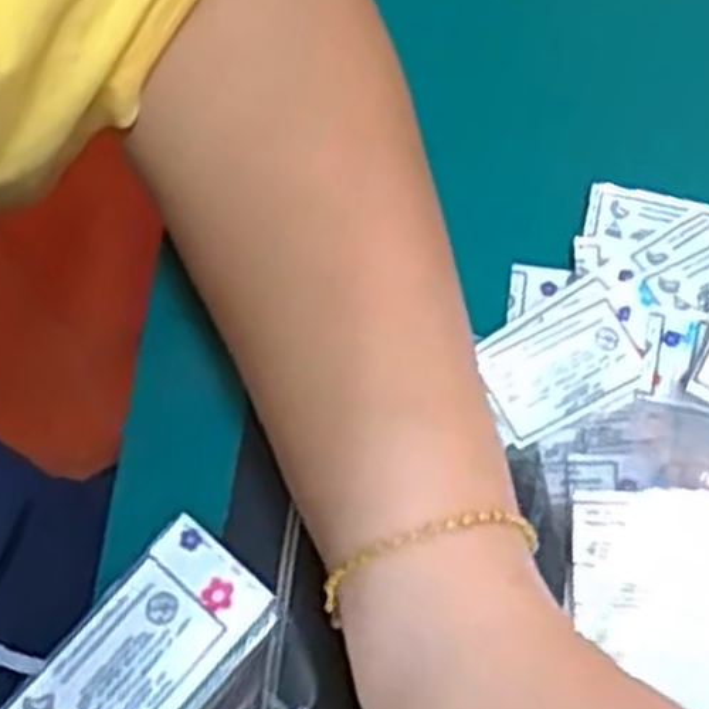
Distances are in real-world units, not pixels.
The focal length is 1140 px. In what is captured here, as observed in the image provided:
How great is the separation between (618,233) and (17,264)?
0.328 meters

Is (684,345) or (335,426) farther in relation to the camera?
(684,345)

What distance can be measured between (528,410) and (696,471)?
0.048 metres

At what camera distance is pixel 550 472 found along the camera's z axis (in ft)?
1.022

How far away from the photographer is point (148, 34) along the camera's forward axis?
0.303 metres

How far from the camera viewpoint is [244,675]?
270 mm

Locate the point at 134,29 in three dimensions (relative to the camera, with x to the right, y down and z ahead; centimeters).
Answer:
(-5.8, -8.6, 29.9)

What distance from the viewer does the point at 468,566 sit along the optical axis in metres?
0.234

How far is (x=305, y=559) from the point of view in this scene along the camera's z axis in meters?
0.284

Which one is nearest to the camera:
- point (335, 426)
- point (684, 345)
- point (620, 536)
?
point (335, 426)

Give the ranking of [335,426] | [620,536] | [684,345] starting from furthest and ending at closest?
[684,345]
[620,536]
[335,426]

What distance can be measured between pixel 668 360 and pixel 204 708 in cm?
15.1

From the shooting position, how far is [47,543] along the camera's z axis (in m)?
0.401

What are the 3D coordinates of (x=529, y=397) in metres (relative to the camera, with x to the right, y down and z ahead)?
(0.049, 0.012, 0.316)

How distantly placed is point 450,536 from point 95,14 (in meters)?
0.155

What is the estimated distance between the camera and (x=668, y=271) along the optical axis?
0.332 metres

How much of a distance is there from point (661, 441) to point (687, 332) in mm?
34

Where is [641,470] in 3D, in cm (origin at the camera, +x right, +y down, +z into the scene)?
(7.7, 3.1, 30.4)

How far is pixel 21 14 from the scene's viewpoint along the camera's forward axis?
0.266m

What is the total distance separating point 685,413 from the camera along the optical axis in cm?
30.9

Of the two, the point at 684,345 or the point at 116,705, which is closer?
the point at 116,705

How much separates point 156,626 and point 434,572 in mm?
73

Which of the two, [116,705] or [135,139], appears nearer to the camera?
[116,705]
